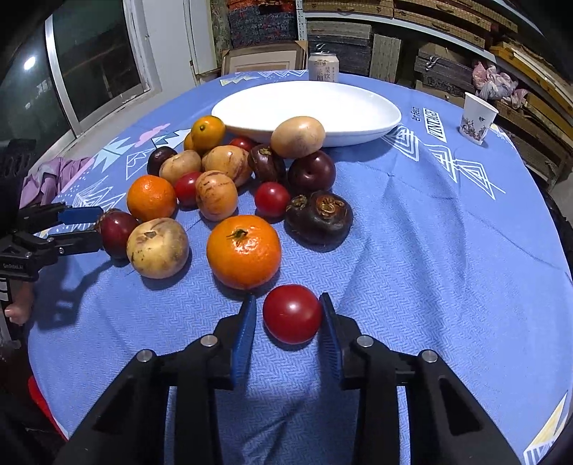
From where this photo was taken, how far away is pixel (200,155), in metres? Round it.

About 0.21 metres from the camera.

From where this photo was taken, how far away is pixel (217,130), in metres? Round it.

About 0.19 metres from the camera.

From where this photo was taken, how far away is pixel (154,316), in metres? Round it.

About 0.13 metres from the camera.

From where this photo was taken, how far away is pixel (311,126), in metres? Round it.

About 0.14 metres from the camera.

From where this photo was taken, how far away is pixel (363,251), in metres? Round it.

About 0.15 metres from the camera.

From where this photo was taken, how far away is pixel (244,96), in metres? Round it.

About 0.31 metres from the camera.

